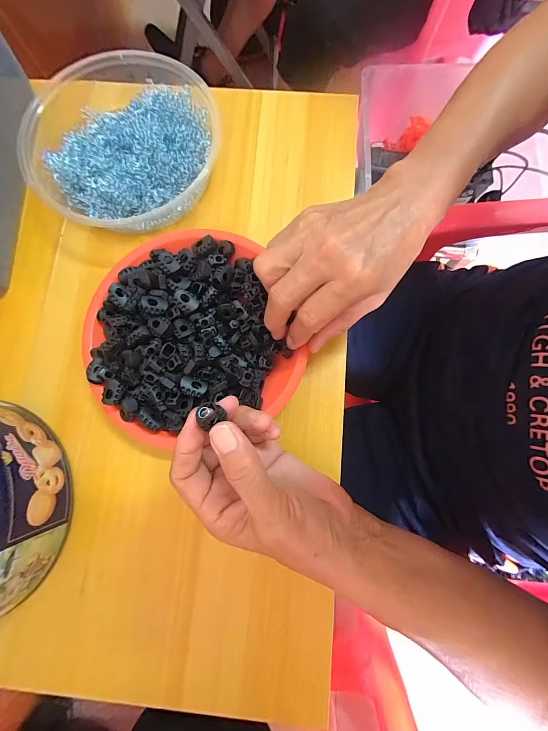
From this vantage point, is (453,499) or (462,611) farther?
(453,499)

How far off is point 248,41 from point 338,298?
110.1 centimetres

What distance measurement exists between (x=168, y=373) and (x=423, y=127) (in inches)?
27.03

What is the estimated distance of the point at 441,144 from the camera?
0.226 meters

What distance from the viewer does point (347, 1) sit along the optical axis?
0.621 meters

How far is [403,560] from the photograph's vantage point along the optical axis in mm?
210

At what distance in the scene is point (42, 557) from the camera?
24.2cm

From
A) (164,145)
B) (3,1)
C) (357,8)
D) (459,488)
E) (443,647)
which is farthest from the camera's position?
(3,1)

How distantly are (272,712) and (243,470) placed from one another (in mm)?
228

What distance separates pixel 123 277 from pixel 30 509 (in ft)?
0.656

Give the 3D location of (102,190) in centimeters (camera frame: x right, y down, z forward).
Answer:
(-16.1, -16.5, 28.5)

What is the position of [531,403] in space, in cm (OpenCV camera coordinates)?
(20.0, 2.9, 23.5)

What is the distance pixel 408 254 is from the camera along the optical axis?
0.213 meters

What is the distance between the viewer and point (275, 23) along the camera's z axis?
82.9 cm

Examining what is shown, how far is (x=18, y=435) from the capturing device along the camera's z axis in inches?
9.62

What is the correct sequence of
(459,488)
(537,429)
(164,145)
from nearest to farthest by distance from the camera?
(537,429) < (164,145) < (459,488)

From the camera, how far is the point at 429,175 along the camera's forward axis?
8.52 inches

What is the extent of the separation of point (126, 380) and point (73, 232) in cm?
17.5

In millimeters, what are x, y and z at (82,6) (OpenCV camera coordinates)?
(-519, -972, 820)

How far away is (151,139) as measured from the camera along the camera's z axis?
29.0 cm

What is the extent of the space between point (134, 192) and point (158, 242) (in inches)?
2.35

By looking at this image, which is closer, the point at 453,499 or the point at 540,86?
the point at 540,86

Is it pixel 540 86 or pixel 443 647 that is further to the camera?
pixel 540 86
